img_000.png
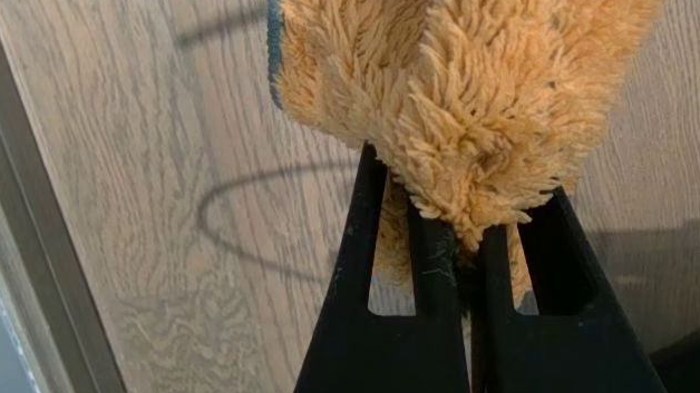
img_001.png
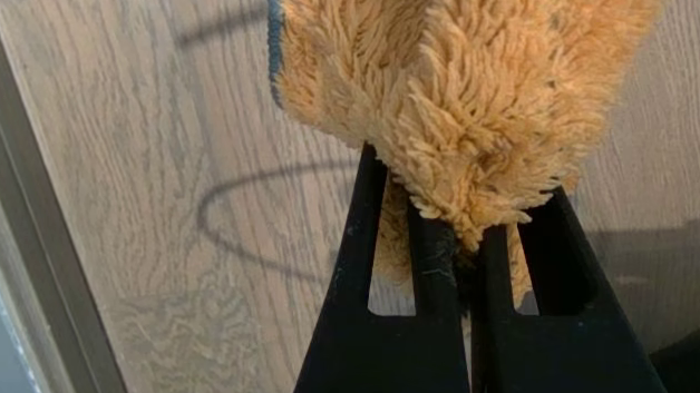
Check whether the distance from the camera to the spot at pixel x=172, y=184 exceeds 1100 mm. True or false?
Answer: False
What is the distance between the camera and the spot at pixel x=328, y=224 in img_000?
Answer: Approx. 572 mm
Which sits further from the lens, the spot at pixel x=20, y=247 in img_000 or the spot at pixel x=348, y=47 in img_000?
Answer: The spot at pixel x=20, y=247 in img_000
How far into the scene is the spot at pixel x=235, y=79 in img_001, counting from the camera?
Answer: Approx. 516 mm
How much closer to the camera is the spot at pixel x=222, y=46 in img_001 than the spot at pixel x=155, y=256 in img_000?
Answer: 93 mm
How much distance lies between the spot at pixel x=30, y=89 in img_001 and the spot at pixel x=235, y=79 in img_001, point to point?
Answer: Approx. 148 mm
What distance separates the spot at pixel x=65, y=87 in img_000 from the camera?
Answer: Approx. 525 mm
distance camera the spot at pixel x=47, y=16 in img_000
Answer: Approx. 499 mm
